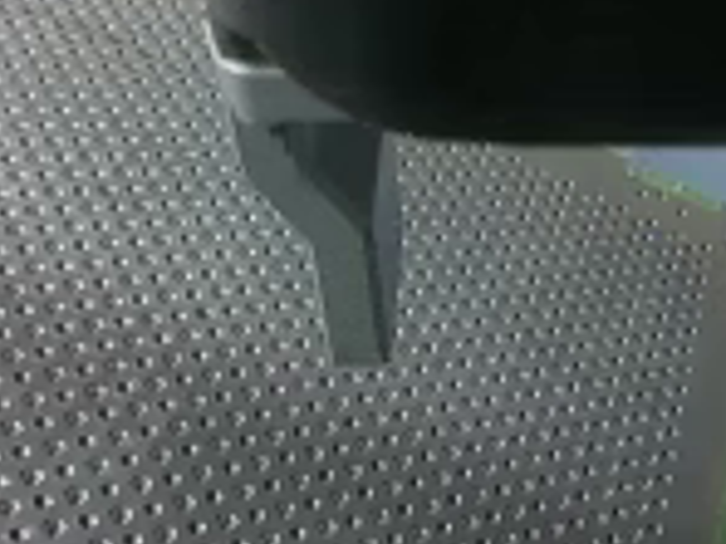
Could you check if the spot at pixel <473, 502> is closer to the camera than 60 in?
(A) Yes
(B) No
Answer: (A) Yes
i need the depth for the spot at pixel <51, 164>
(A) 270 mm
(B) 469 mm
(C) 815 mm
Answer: (C) 815 mm
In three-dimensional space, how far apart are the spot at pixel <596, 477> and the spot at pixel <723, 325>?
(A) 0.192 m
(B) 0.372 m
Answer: (A) 0.192 m
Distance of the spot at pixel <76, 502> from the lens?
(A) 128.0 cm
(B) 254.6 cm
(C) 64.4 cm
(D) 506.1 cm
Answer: (C) 64.4 cm
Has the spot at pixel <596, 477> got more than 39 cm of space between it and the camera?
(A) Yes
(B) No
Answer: (A) Yes
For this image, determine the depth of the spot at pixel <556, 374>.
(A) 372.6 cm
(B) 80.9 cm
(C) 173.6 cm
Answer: (B) 80.9 cm
